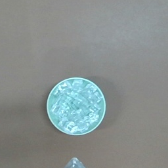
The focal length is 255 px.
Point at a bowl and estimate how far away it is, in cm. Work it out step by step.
Location: (50, 107)
Opposite edges: (46, 106), (106, 106)
Size in pixels = 106 − 46 = 60 px
Actual size ≈ 13.7 cm
Depth = focal length × actual size / size in pixels = 255 × 13.7 / 60 = 58.2 cm
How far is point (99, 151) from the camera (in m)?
0.652
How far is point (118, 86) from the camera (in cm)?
62.9
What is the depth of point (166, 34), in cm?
61.0
